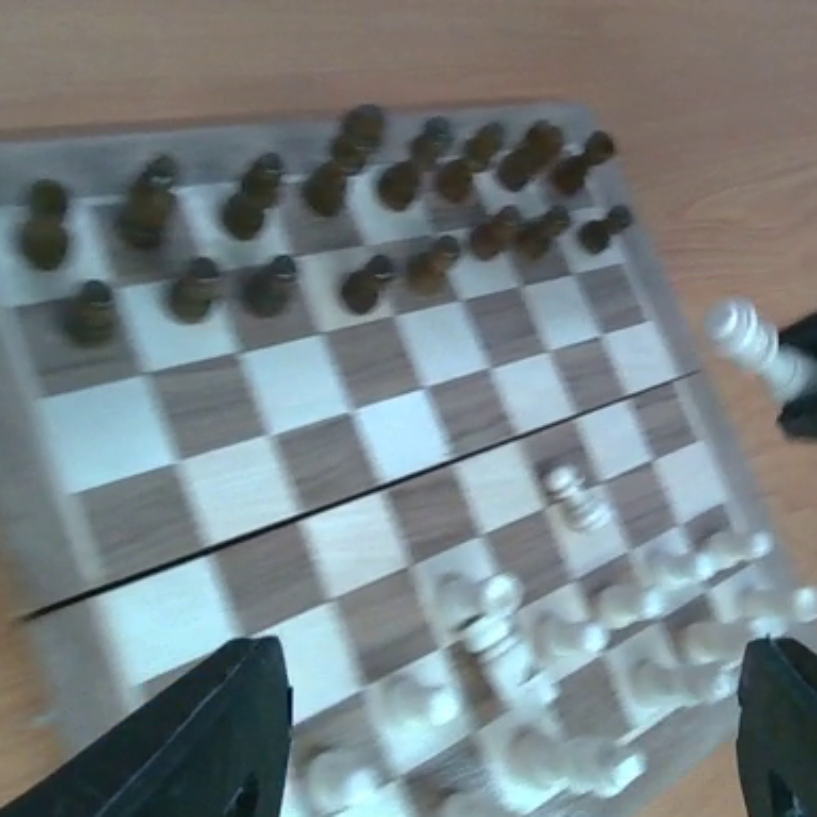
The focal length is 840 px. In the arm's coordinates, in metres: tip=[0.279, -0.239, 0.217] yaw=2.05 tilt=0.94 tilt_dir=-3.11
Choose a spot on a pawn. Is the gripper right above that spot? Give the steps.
Pawn: pixel (362, 288)
Going straight down, the gripper lands at: (196, 709)
Error right in the picture ≈ 0.033 m
Error up in the picture ≈ 0.138 m
Picture right, in the arm's axes = (cos(yaw), sin(yaw)) = (cos(2.05), sin(2.05)) = (-0.461, 0.887)
Picture up, in the arm's axes = (-sin(yaw), cos(yaw)) = (-0.887, -0.461)
Move = error right · picture right + error up · picture up = 0.033 · (-0.461, 0.887) + 0.138 · (-0.887, -0.461) = (-0.138, -0.034) m
New position = tip + move = (0.279, -0.239) + (-0.138, -0.034) = (0.141, -0.273) m
Length of the move = √((-0.138)² + (-0.034)²) = 0.142 m
Lined up (within 0.02 m)? 0.142 ≥ 0.02, so no
